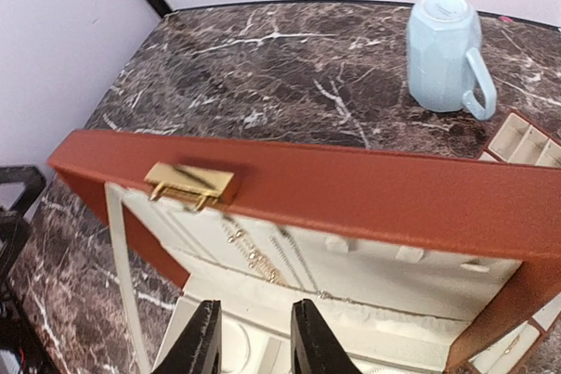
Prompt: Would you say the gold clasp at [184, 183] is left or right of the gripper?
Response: left

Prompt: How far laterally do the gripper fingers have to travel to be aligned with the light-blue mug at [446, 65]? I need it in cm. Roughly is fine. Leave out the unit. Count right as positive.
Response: 17

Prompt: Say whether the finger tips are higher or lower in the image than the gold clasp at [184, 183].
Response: lower

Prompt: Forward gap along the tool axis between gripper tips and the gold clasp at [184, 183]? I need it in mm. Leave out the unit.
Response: 20

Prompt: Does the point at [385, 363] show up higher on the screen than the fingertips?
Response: no

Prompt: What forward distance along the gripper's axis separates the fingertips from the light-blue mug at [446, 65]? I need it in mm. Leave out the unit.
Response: 197

